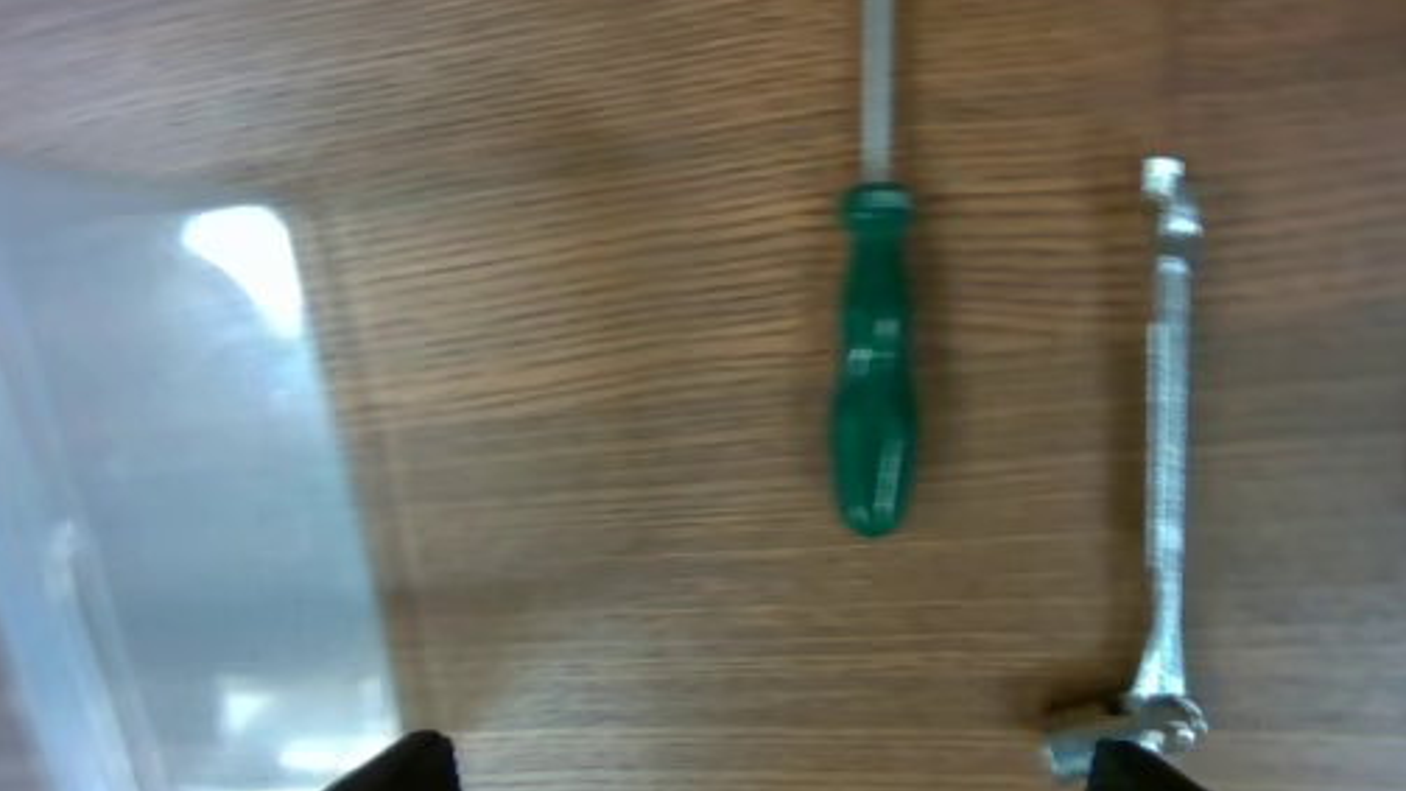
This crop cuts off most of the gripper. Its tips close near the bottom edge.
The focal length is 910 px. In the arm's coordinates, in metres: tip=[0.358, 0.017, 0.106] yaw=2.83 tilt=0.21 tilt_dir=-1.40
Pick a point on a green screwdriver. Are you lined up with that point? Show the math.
Green screwdriver: pixel (873, 398)
Where the gripper would land: (825, 493)
Error right in the picture ≈ 0.009 m
Error up in the picture ≈ 0.022 m
Picture right, in the arm's axes = (cos(yaw), sin(yaw)) = (cos(2.83), sin(2.83)) = (-0.952, 0.307)
Picture up, in the arm's axes = (-sin(yaw), cos(yaw)) = (-0.307, -0.952)
Move = error right × picture right + error up × picture up = 0.009 × (-0.952, 0.307) + 0.022 × (-0.307, -0.952) = (-0.015, -0.018) m
Target = tip + move = (0.358, 0.017) + (-0.015, -0.018) = (0.343, -0.001) m
Distance to move = √((-0.015)² + (-0.018)²) = 0.023 m
Lined up (within 0.02 m)? 0.023 ≥ 0.02, so no
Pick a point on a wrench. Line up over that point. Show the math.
Wrench: pixel (1158, 719)
Where the gripper would land: (825, 493)
Error right in the picture ≈ 0.077 m
Error up in the picture ≈ -0.054 m
Picture right, in the arm's axes = (cos(yaw), sin(yaw)) = (cos(2.83), sin(2.83)) = (-0.952, 0.307)
Picture up, in the arm's axes = (-sin(yaw), cos(yaw)) = (-0.307, -0.952)
Move = error right × picture right + error up × picture up = 0.077 × (-0.952, 0.307) + (-0.054) × (-0.307, -0.952) = (-0.057, 0.075) m
Target = tip + move = (0.358, 0.017) + (-0.057, 0.075) = (0.301, 0.092) m
Distance to move = √((-0.057)² + 0.075²) = 0.094 m
Lined up before moving (within 0.02 m)? 0.094 ≥ 0.02, so no
